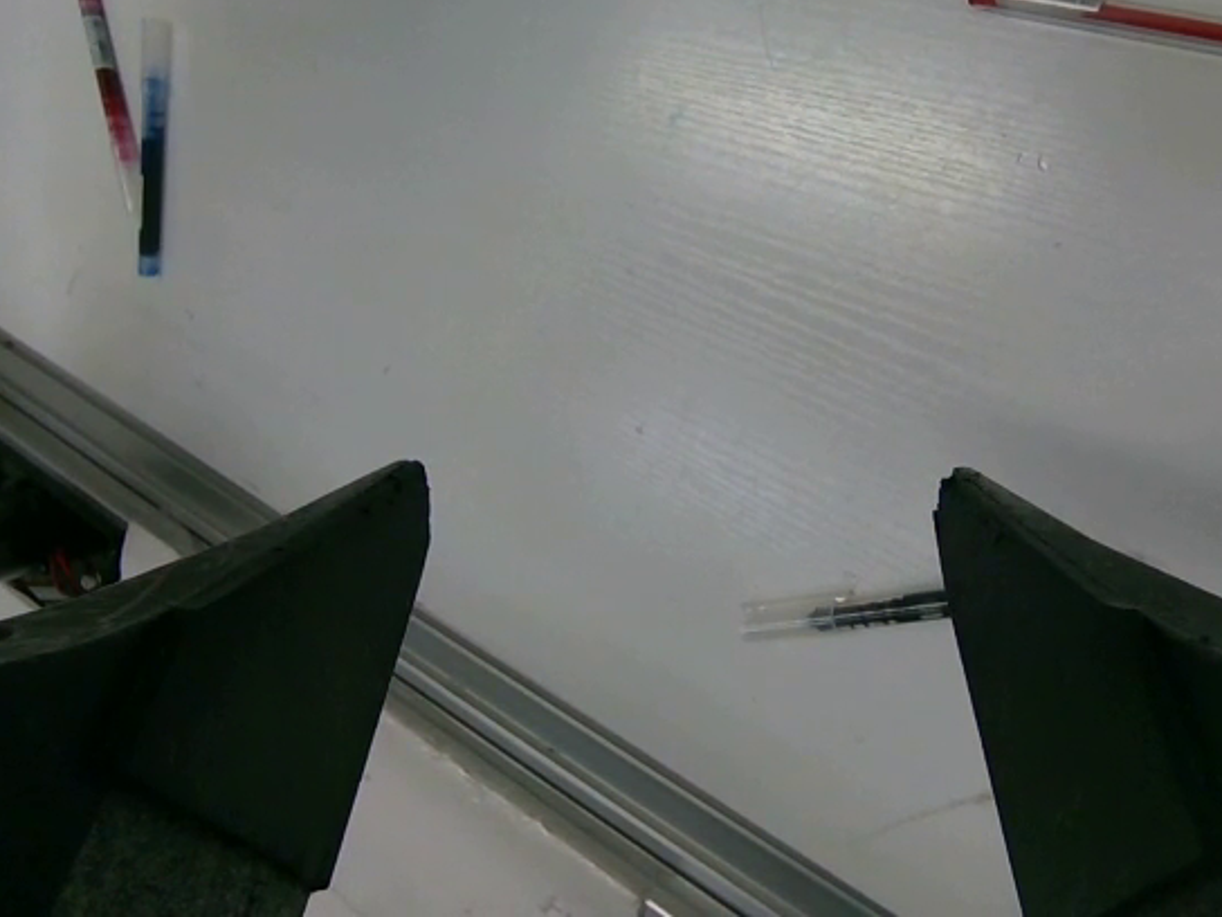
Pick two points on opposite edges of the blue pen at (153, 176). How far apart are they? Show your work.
True size ≈ 14.0 cm
Endpoints: (152, 275), (157, 21)
Size in pixels = √((157 - 152)² + (275 - 21)²) = 254 px
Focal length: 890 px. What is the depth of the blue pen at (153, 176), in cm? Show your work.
Distance = focal length · true size / size in pixels = 890 · 14.0 / 254 = 49.1 cm
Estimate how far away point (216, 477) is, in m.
0.506
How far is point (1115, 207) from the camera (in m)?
0.254
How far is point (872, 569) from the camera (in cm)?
30.8
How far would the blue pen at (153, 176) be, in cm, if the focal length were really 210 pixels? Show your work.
Distance = focal length · true size / size in pixels = 210 · 14.0 / 254 = 11.6 cm
